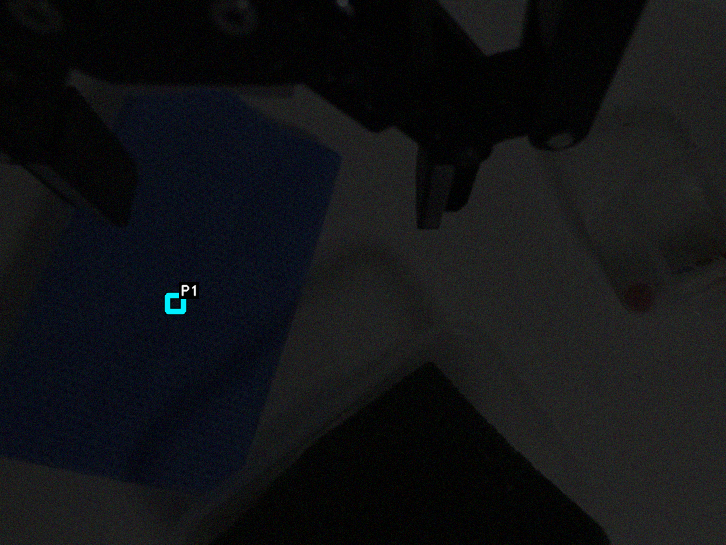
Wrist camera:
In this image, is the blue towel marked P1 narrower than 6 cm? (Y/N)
N
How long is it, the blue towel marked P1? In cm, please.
I'd put the blue towel marked P1 at 20.7 cm.
